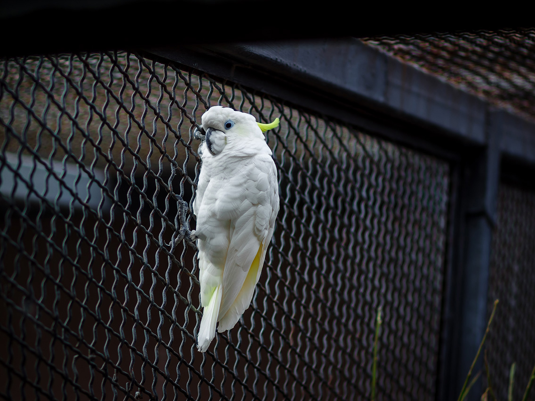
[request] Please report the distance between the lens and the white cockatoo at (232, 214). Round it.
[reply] Approximately 102 cm.
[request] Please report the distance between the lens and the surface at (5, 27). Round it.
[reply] Approximately 56 cm.
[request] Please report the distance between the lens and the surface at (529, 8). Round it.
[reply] Approximately 53 cm.
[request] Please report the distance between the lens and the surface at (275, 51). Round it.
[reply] Approximately 117 cm.
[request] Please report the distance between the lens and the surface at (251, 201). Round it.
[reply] Approximately 102 cm.
